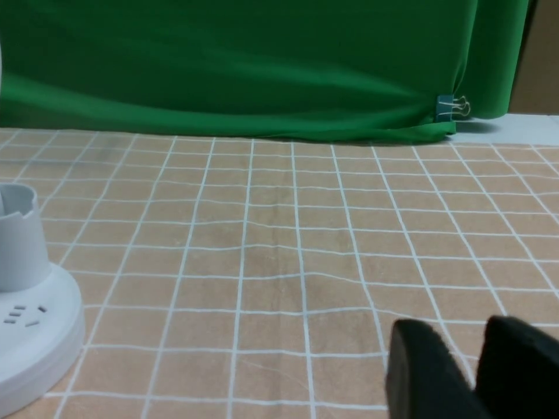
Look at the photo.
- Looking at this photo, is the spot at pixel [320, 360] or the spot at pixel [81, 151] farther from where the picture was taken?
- the spot at pixel [81, 151]
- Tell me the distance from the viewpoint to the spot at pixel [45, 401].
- approximately 0.298 meters
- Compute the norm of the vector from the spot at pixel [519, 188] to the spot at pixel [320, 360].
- approximately 0.312 meters
